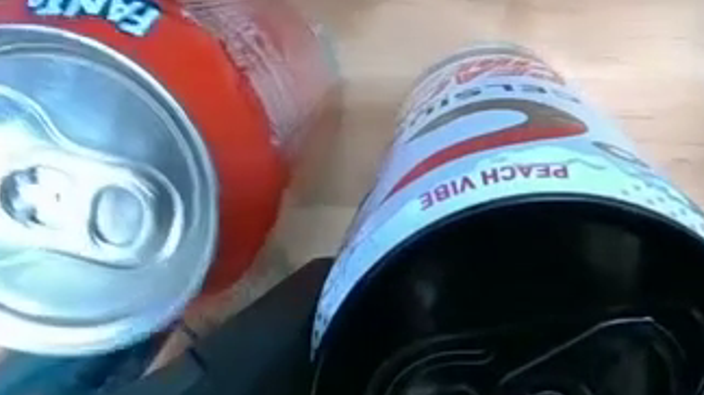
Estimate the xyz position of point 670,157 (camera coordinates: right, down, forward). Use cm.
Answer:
(10.9, -1.4, 22.8)

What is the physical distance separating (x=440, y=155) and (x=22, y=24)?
7.0 cm

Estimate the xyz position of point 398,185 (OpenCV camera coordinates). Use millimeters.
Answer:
(6, -2, 90)

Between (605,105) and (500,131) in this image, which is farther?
(605,105)

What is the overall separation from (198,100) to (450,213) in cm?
5.9

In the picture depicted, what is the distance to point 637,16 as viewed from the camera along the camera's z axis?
0.215 m

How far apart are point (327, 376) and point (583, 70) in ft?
0.574

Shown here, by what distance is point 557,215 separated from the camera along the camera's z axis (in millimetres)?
71

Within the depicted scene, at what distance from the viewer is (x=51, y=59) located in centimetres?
11.7

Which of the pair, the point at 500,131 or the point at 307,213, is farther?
the point at 307,213

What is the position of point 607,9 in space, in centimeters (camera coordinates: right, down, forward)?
(8.2, -6.1, 21.5)

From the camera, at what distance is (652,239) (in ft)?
0.231

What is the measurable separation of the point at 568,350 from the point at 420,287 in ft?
0.057

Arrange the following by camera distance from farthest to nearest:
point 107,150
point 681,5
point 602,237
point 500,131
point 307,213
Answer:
point 307,213, point 681,5, point 107,150, point 500,131, point 602,237

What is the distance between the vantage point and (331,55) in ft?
0.738

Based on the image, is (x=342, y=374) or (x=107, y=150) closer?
(x=342, y=374)

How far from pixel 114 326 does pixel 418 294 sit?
64 mm

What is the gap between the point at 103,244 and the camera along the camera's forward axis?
11.6cm

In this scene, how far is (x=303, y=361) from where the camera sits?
3.26 inches

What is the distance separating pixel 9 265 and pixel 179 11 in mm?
49

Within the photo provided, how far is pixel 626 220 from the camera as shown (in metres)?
0.070

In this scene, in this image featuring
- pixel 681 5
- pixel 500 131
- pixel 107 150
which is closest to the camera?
pixel 500 131

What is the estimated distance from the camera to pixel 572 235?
71 mm
